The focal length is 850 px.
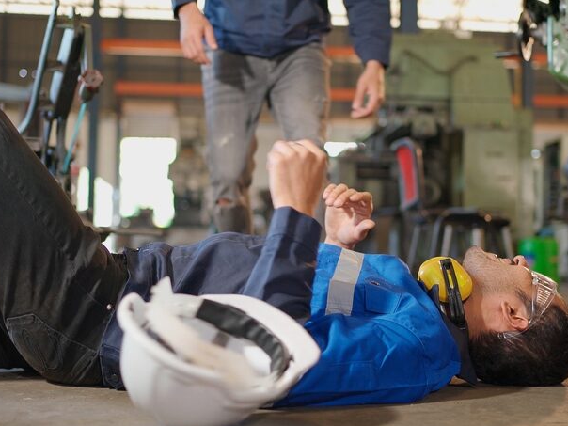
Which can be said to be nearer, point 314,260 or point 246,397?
point 246,397

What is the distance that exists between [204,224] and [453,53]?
4.10 m

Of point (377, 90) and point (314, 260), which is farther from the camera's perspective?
point (377, 90)

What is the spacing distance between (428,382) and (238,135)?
144 centimetres

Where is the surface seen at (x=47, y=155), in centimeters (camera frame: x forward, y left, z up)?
(319, 88, 21)

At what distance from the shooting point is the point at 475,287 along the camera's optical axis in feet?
5.16

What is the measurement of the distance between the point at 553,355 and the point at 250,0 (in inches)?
61.3

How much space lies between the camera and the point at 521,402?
1437 millimetres

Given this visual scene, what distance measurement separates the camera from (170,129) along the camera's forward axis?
50.0 feet

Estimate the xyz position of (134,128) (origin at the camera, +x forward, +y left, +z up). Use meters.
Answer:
(15.29, 2.68, 1.52)

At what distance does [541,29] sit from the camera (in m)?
3.30

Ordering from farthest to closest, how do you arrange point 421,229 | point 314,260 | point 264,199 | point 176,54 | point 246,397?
point 176,54, point 264,199, point 421,229, point 314,260, point 246,397

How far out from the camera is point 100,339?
140 centimetres

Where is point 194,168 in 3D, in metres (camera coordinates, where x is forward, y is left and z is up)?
(10.04, 1.06, 0.52)

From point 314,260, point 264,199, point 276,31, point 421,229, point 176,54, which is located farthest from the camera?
point 176,54

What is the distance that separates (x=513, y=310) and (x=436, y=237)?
13.4 feet

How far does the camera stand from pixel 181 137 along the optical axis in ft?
32.5

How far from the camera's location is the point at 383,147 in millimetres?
7227

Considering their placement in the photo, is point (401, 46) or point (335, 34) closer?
point (401, 46)

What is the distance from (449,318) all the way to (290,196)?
0.43 meters

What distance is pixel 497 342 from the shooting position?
156 cm

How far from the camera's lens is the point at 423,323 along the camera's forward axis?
1.39 m

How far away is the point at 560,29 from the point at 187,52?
1.40 m
